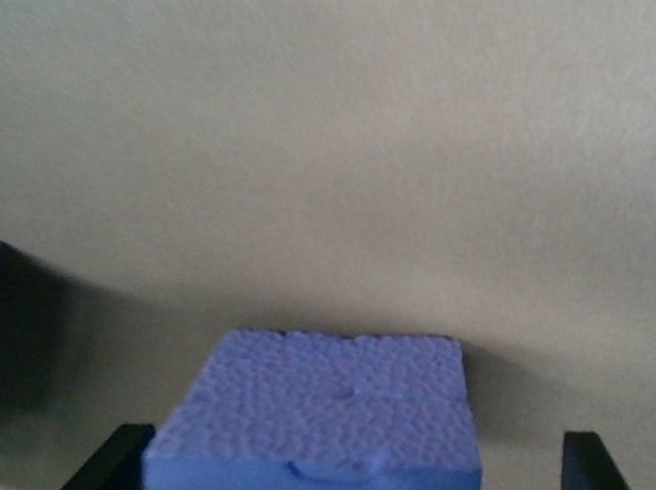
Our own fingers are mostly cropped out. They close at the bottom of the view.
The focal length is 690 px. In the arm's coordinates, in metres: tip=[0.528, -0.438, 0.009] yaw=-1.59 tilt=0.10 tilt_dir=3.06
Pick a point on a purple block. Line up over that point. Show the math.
Purple block: pixel (313, 485)
Going straight down, the gripper lands at: (360, 466)
Gap right in the picture ≈ -0.003 m
Gap up in the picture ≈ 0.025 m (as if seen from straight overhead; perspective puts the point's pixel below the landing spot)
Picture right, in the arm's axes = (cos(yaw), sin(yaw)) = (cos(-1.59), sin(-1.59)) = (-0.019, -1.000)
Picture up, in the arm's axes = (-sin(yaw), cos(yaw)) = (1.000, -0.019)
Move = gap right * picture right + gap up * picture up = -0.003 * (-0.019, -1.000) + 0.025 * (1.000, -0.019) = (0.025, 0.003) m
New position = tip + move = (0.528, -0.438) + (0.025, 0.003) = (0.553, -0.435) m
Length of the move = sqrt(0.025^2 + 0.003^2) = 0.025 m
Lined up already (within 0.02 m)? 0.025 >= 0.02, so no
